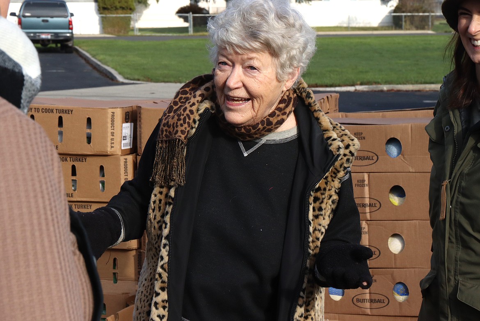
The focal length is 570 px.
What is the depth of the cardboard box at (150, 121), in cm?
331.8
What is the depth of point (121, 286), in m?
3.551
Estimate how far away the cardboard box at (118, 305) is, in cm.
354.3
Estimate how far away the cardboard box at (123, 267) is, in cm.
354.5
